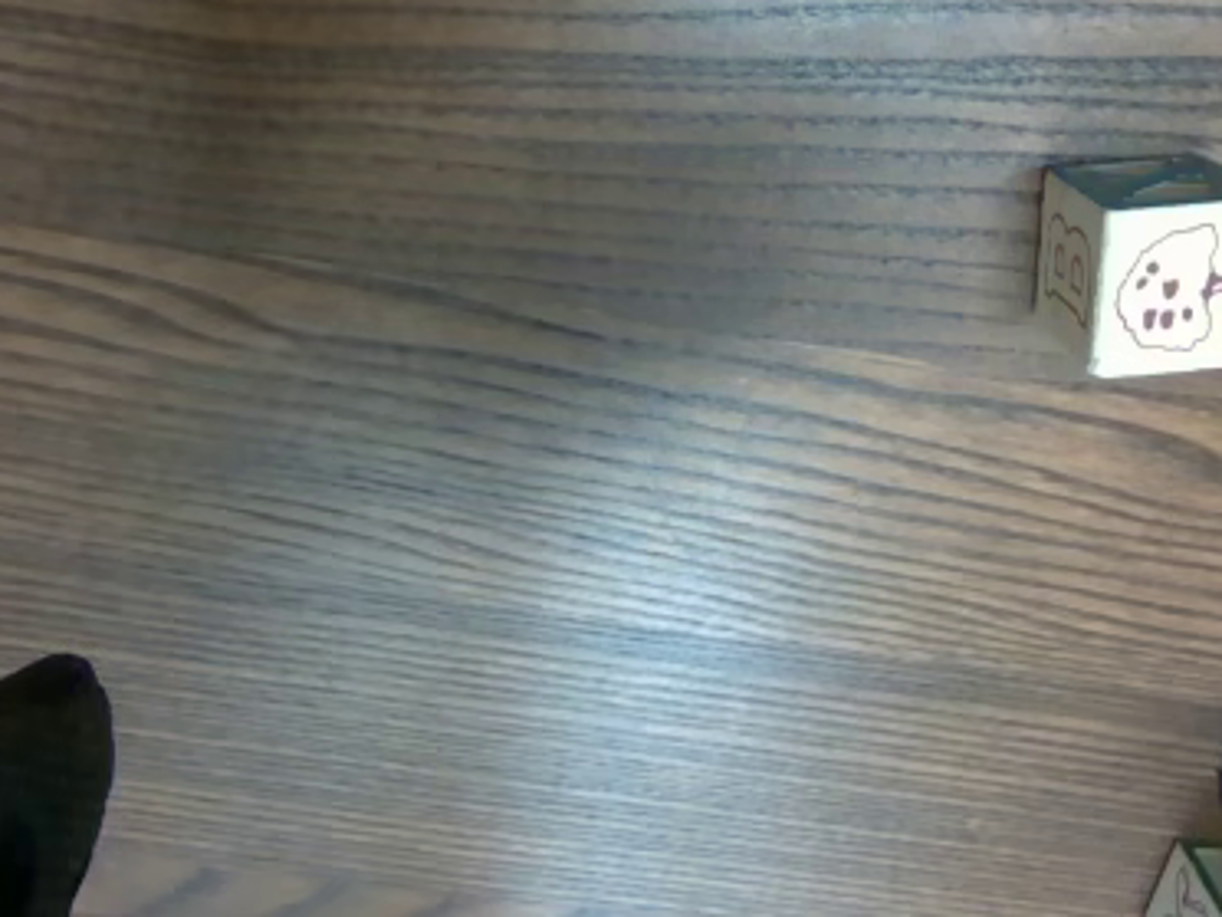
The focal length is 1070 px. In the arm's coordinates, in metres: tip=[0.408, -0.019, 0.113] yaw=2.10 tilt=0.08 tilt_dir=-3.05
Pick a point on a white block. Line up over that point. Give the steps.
White block: at (1161, 225)
Going straight down, the gripper lands at: (628, 285)
Error right in the picture ≈ 0.087 m
Error up in the picture ≈ 0.021 m
Picture right, in the arm's axes = (cos(yaw), sin(yaw)) = (cos(2.10), sin(2.10)) = (-0.505, 0.863)
Picture up, in the arm's axes = (-sin(yaw), cos(yaw)) = (-0.863, -0.505)
Move = error right · picture right + error up · picture up = 0.087 · (-0.505, 0.863) + 0.021 · (-0.863, -0.505) = (-0.062, 0.064) m
Goal = tip + move = (0.408, -0.019) + (-0.062, 0.064) = (0.346, 0.045) m
Distance to move = √((-0.062)² + 0.064²) = 0.089 m
Lined up before the move (within 0.02 m)? 0.089 ≥ 0.02, so no
